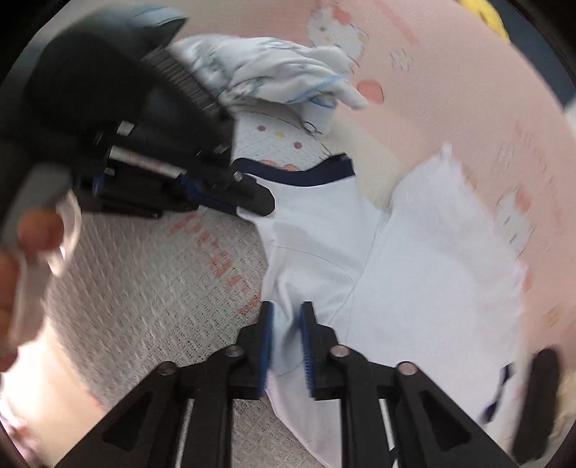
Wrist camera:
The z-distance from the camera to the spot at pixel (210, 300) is 11.8 centimetres.
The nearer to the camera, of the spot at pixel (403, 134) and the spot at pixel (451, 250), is the spot at pixel (451, 250).
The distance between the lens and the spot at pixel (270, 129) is 19.8 centimetres.
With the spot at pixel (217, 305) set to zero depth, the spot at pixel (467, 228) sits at 13.3 centimetres.
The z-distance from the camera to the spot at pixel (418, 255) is 18.2 centimetres.
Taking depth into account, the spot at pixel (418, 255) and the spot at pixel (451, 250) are 7.4 centimetres apart.
